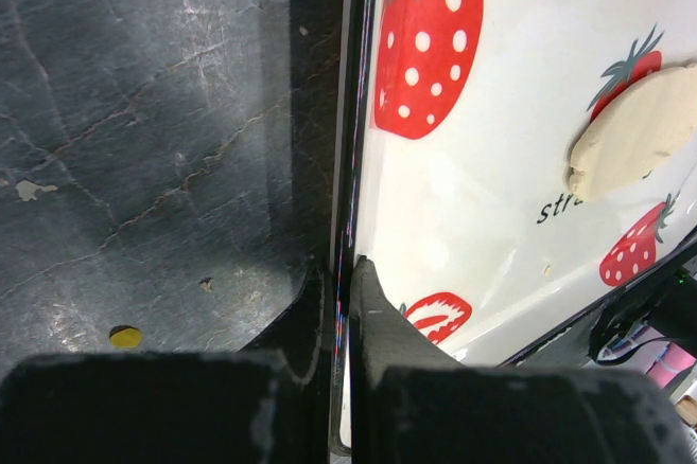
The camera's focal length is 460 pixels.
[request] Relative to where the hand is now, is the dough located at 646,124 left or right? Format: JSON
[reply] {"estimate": "right"}
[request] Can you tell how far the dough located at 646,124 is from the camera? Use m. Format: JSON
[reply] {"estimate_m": 0.221}
